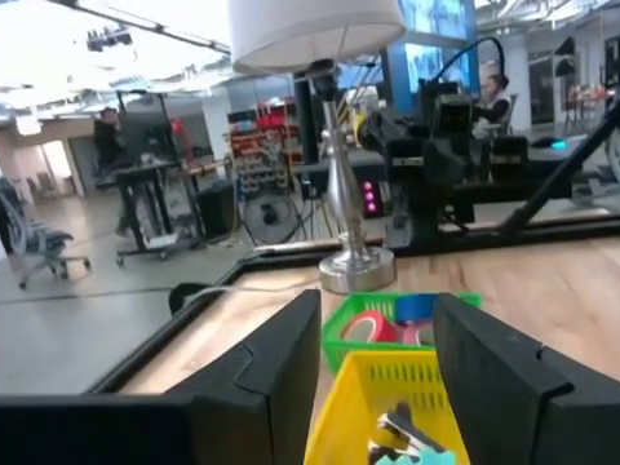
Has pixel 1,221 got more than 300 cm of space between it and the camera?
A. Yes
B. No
A
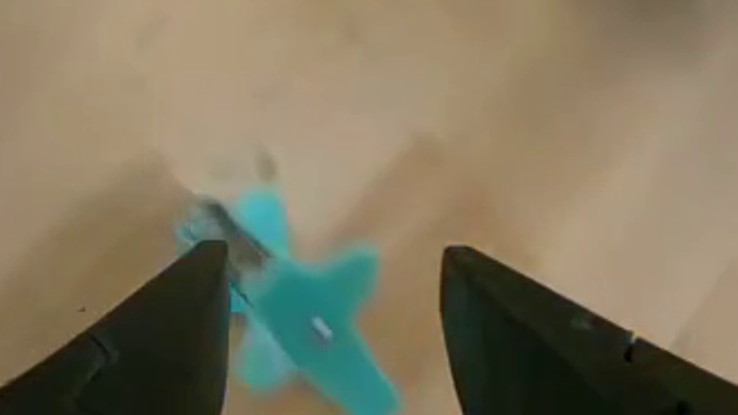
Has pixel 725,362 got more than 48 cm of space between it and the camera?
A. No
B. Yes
A
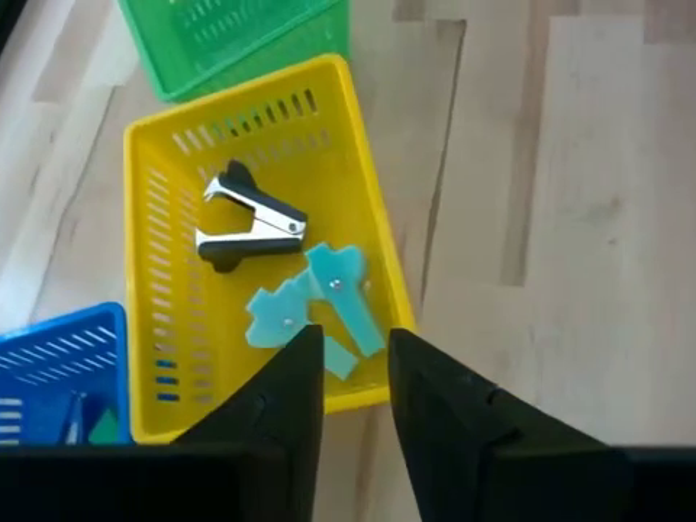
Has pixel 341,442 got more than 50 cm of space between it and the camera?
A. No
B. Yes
A
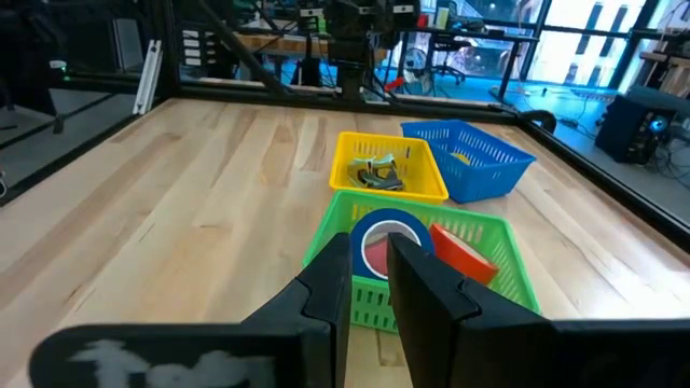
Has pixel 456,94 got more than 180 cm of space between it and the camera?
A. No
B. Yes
B
